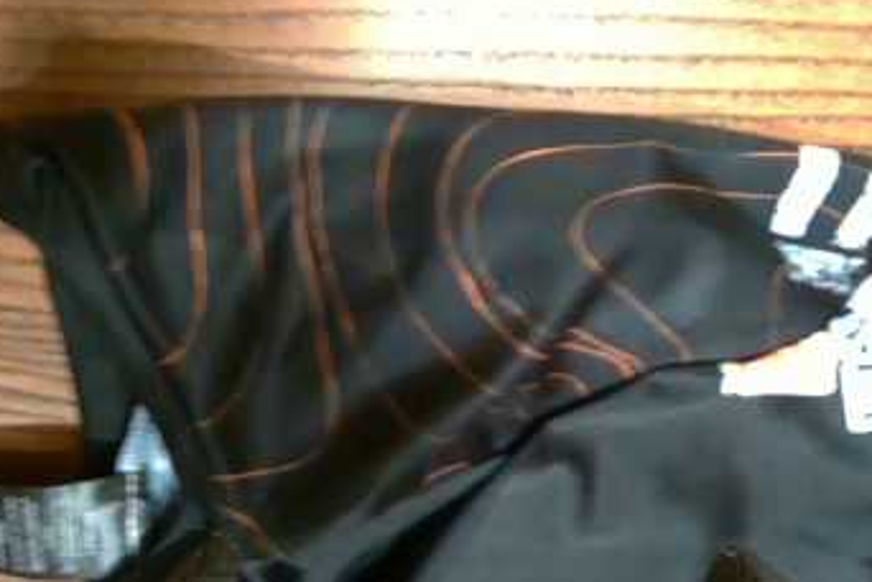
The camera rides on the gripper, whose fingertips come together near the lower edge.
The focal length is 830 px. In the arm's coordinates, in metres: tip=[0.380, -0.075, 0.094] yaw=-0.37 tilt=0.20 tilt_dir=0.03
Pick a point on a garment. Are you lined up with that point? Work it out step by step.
Garment: at (434, 310)
Going straight down, the gripper lands at: (392, 288)
Error right in the image ≈ 0.009 m
Error up in the image ≈ -0.005 m
Image right, in the arm's axes = (cos(yaw), sin(yaw)) = (cos(-0.37), sin(-0.37)) = (0.932, -0.362)
Image up, in the arm's axes = (-sin(yaw), cos(yaw)) = (0.362, 0.932)
Move = error right · image right + error up · image up = 0.009 · (0.932, -0.362) + (-0.005) · (0.362, 0.932) = (0.007, -0.008) m
Target = tip + move = (0.380, -0.075) + (0.007, -0.008) = (0.387, -0.083) m
Length of the move = √(0.007² + (-0.008)²) = 0.011 m
Lined up (within 0.02 m)? 0.011 < 0.02, so yes
